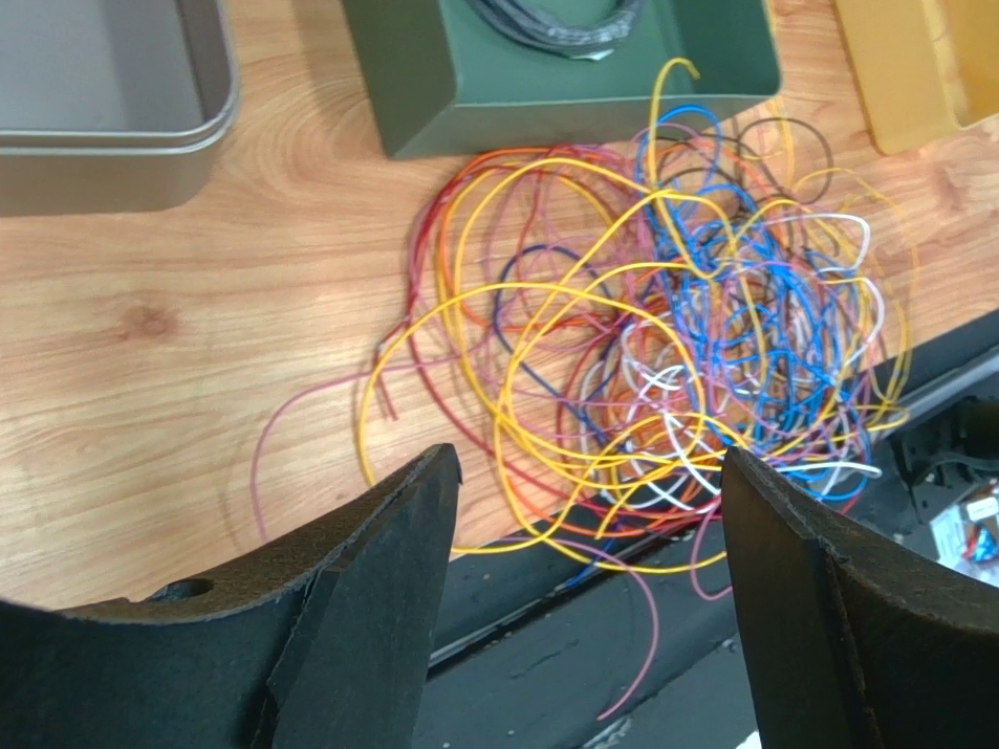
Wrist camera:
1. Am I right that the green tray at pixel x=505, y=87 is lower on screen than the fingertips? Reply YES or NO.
NO.
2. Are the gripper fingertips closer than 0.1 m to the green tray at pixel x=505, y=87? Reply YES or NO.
NO.
